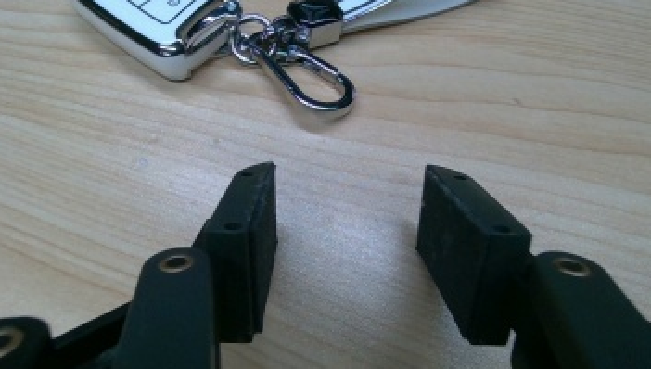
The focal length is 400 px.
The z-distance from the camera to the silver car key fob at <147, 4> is one hundred thirty-four millimetres.
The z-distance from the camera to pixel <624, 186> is one hundred twenty-three millimetres.
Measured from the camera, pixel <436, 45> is one hundred fifty millimetres away.
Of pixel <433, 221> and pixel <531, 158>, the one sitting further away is pixel <531, 158>.
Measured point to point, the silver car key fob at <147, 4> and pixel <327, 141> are seventy-seven millimetres apart.
